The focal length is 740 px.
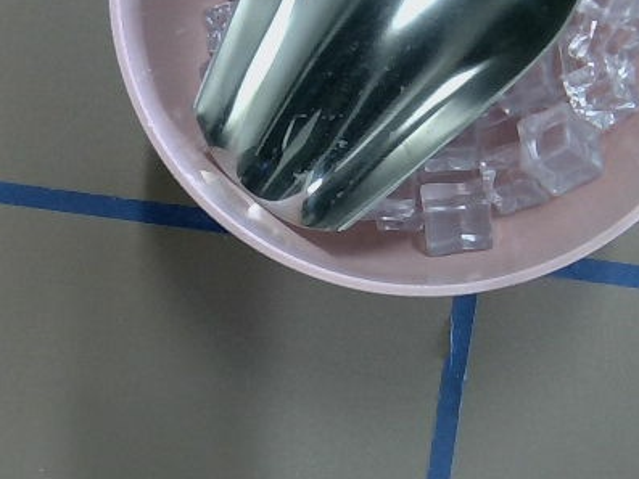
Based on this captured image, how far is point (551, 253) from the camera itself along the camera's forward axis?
248mm

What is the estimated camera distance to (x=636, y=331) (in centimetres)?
33.4

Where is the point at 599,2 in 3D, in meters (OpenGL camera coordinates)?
(0.101, 0.085, -0.283)

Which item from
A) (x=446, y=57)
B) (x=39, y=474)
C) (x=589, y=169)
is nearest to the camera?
(x=446, y=57)

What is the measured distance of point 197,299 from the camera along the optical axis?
334 mm

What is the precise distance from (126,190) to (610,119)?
20.1cm

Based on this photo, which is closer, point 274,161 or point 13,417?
point 274,161

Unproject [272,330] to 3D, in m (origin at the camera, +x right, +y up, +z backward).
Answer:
(-0.021, -0.041, -0.333)

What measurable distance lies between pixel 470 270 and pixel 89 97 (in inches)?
7.48

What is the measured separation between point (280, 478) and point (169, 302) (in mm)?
94

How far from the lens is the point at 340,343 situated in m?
0.333

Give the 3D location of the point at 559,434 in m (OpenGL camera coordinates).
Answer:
(0.105, -0.086, -0.332)

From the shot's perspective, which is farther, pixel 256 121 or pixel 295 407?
pixel 295 407

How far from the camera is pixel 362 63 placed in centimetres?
26.4

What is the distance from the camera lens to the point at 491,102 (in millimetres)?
253

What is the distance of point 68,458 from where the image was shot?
0.331 metres

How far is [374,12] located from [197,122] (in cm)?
7.2

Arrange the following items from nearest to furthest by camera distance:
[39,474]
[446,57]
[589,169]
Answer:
[446,57] → [589,169] → [39,474]

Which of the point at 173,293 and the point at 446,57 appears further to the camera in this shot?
the point at 173,293

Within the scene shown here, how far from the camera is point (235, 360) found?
1.092ft

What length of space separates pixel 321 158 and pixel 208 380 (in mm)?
121

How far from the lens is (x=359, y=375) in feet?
1.091

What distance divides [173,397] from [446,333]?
127mm
